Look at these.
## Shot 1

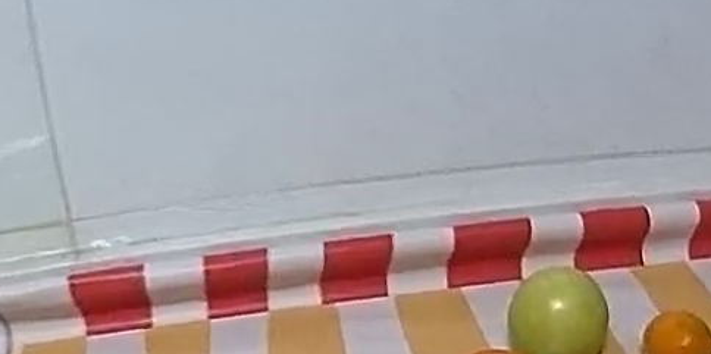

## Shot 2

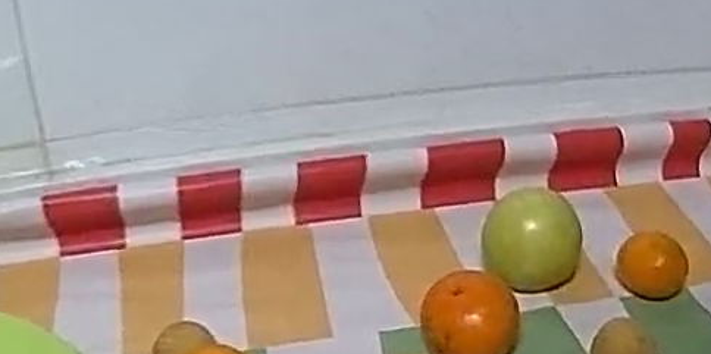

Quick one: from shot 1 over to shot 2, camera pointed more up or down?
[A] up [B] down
[B] down

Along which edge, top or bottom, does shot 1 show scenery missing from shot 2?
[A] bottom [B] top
[B] top

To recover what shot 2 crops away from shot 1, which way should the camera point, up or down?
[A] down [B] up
[B] up

